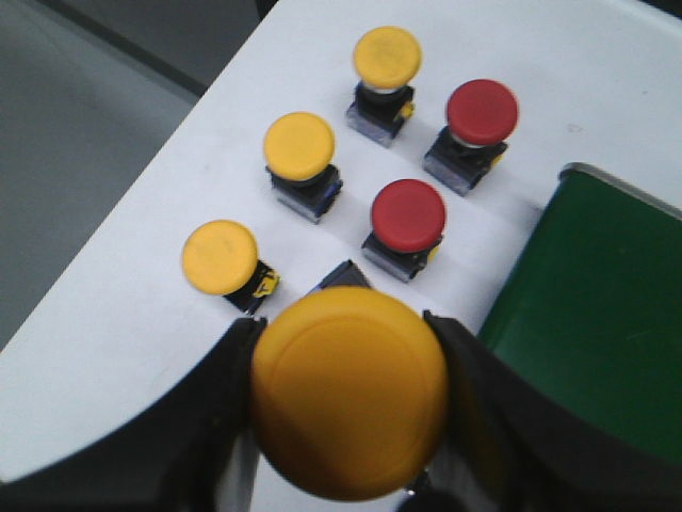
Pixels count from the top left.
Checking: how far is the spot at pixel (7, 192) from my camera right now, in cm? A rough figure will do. I'd say 119 cm.
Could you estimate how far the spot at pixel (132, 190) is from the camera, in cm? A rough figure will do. About 35 cm.
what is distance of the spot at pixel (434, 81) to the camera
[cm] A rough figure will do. Its depth is about 37 cm.
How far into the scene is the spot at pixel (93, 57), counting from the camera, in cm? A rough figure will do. 129 cm or so.
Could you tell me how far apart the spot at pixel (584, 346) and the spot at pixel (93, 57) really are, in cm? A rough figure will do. I'd say 135 cm.
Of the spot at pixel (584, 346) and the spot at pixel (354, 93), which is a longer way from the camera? The spot at pixel (354, 93), I'd say.
